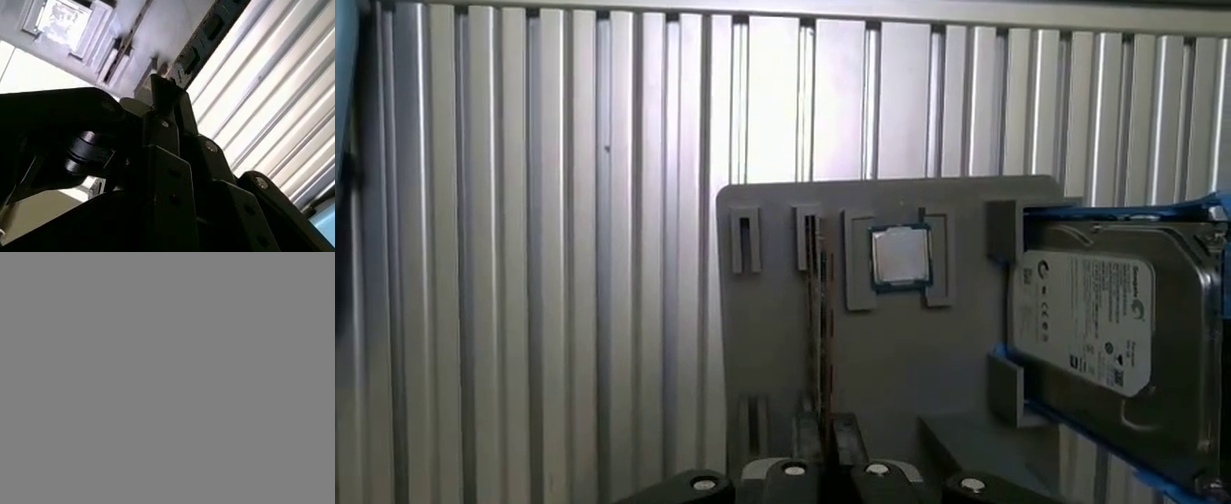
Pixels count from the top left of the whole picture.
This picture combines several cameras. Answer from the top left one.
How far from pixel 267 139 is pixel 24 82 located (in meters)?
0.236

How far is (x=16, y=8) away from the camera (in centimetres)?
28.9

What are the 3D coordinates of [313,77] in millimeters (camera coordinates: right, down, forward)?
(129, -44, 336)

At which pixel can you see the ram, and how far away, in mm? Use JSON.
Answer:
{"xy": [227, 7], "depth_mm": 142}

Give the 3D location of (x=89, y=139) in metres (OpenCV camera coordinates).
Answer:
(-0.022, 0.004, 0.102)

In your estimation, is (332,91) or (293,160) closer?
(332,91)

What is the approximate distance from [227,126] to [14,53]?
0.675 feet

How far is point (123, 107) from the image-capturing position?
0.393ft

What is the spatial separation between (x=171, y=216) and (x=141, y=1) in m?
0.247

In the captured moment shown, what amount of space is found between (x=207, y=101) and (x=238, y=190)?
0.250 m

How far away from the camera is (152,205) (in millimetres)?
77

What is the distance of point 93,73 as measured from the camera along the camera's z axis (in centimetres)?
31.8

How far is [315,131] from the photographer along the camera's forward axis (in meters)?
0.363

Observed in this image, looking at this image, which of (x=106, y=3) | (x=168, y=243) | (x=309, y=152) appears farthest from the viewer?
(x=309, y=152)

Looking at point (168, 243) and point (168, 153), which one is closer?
point (168, 243)

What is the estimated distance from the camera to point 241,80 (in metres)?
0.336

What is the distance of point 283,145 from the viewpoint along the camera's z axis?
37.0 cm

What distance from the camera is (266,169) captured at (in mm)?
383
